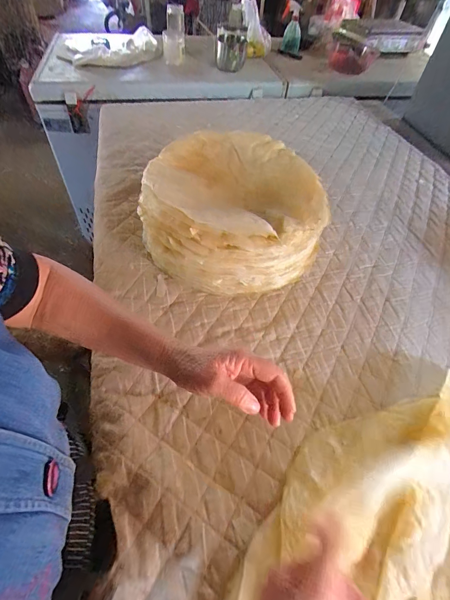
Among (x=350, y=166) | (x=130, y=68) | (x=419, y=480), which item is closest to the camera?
(x=419, y=480)

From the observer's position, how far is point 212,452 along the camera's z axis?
444mm

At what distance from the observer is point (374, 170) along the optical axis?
1079mm

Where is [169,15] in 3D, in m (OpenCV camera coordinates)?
(-0.205, -1.058, 1.174)

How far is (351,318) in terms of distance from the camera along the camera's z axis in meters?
0.60

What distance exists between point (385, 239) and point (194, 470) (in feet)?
2.16

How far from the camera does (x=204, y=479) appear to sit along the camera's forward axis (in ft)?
1.38

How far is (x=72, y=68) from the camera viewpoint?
112.7 cm

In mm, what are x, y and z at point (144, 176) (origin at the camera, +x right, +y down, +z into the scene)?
(-150, -232, 593)

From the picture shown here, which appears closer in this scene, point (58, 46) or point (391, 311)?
point (391, 311)

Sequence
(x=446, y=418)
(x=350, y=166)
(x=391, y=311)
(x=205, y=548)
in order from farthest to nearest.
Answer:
(x=350, y=166)
(x=391, y=311)
(x=446, y=418)
(x=205, y=548)

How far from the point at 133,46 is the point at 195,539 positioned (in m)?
1.46

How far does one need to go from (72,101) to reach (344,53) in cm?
120.7

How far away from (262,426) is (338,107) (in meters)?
1.13

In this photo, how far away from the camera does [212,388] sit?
0.979ft

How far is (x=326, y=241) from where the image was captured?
0.72 metres

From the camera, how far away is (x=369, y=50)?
4.239ft

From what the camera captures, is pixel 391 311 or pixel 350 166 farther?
pixel 350 166

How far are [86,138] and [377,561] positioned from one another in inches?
55.39

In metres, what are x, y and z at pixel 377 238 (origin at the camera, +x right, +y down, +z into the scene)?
(0.367, -0.147, 0.759)

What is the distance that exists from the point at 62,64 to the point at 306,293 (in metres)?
1.22

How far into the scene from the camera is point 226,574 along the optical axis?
0.37 m

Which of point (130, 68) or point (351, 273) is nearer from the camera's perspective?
point (351, 273)
